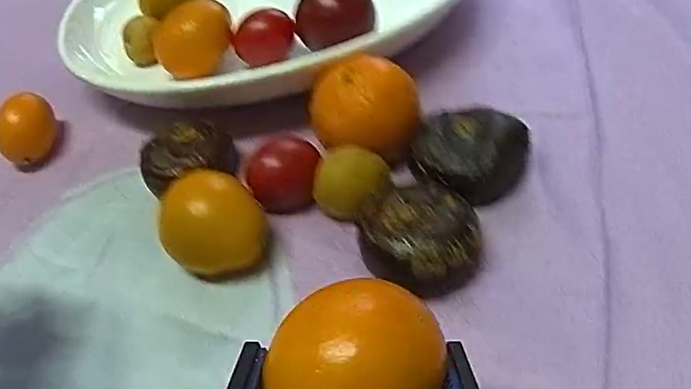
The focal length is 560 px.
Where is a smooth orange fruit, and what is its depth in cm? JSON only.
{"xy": [354, 366], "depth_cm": 9.9}
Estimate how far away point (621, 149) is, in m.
0.22
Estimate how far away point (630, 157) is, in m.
0.21
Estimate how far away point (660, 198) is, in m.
0.20
